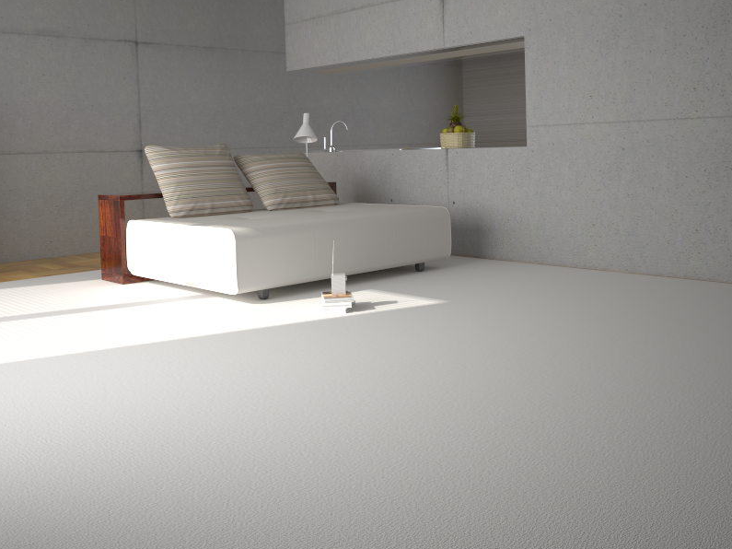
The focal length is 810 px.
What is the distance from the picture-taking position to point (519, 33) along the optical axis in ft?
22.3

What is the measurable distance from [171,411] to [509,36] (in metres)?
4.81

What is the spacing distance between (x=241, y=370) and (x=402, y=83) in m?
8.55

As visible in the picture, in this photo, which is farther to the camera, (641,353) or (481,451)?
(641,353)

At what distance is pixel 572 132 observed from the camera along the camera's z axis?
6552 mm

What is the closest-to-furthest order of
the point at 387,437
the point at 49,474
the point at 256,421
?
the point at 49,474, the point at 387,437, the point at 256,421

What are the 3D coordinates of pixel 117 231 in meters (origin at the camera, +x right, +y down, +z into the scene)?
(-2.01, -0.35, 6.67)

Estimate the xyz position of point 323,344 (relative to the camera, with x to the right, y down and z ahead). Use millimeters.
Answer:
(-223, 365, 4417)

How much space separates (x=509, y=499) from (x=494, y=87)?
1047 centimetres

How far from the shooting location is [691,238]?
5917 millimetres

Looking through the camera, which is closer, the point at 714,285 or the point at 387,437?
the point at 387,437

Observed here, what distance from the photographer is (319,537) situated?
7.44ft

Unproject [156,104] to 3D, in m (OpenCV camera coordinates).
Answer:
(-2.40, -1.94, 9.27)

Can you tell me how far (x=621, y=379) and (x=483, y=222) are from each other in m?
3.94

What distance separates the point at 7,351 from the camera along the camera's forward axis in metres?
4.54

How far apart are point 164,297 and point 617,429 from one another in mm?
3868

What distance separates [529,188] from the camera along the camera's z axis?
6952mm

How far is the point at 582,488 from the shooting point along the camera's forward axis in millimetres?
2487

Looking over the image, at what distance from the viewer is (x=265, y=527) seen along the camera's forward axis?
234 centimetres

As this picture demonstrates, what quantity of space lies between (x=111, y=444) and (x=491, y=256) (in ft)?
15.9

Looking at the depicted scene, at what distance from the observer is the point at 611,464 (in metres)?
2.65

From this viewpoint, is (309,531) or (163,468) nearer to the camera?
(309,531)

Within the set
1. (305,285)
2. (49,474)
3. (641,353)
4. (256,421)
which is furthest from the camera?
(305,285)
